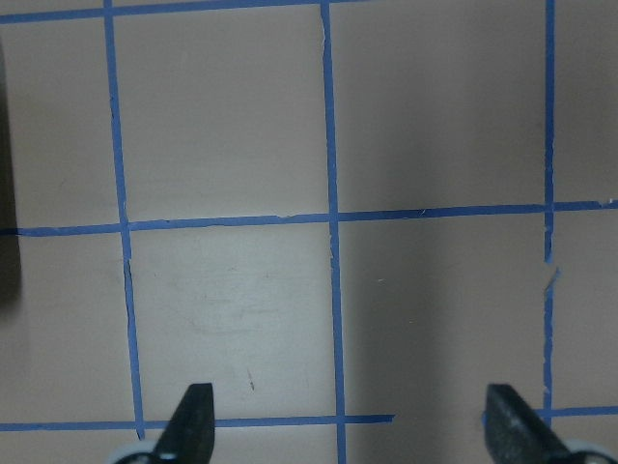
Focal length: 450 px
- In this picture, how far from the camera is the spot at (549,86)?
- 48.9 cm
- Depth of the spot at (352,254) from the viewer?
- 52.1 cm
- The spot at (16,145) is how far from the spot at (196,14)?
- 25.3 cm
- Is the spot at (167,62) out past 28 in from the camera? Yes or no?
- no
